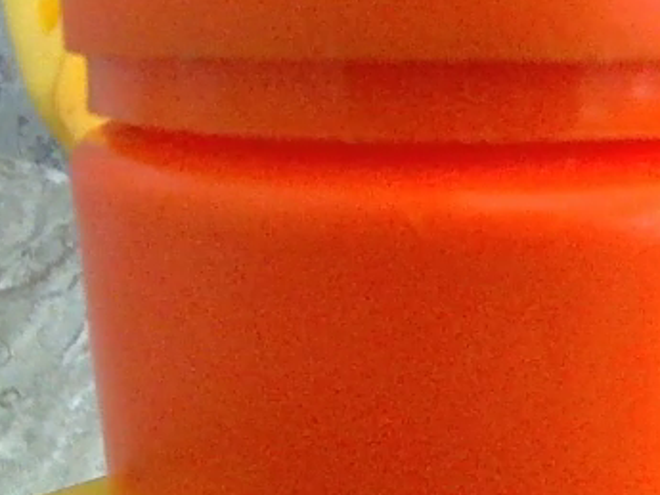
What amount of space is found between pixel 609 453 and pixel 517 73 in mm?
25

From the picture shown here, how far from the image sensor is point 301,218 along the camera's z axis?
46 millimetres

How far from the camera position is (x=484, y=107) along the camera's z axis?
0.044 m

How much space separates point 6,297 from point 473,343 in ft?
1.753

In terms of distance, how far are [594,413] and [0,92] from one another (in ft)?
2.407

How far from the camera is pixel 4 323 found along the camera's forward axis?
0.513m

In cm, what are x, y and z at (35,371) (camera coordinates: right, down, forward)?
(-17.7, 7.5, 48.8)

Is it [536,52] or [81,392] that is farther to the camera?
[81,392]

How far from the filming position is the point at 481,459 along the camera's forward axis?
0.047m

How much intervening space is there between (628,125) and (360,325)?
0.021m

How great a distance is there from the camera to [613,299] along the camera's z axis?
0.044m

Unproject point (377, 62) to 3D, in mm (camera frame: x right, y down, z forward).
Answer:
(3, -11, 45)

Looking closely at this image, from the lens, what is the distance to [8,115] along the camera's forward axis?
0.709 m

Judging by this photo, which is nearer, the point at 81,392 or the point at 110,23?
the point at 110,23

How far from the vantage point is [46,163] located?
730 millimetres

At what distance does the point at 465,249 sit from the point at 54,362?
1.616 ft

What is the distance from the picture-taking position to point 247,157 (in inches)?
1.91

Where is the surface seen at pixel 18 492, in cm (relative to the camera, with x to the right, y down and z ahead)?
(-16.2, 12.8, 42.4)

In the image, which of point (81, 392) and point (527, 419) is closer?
point (527, 419)

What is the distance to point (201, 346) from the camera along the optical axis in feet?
0.166
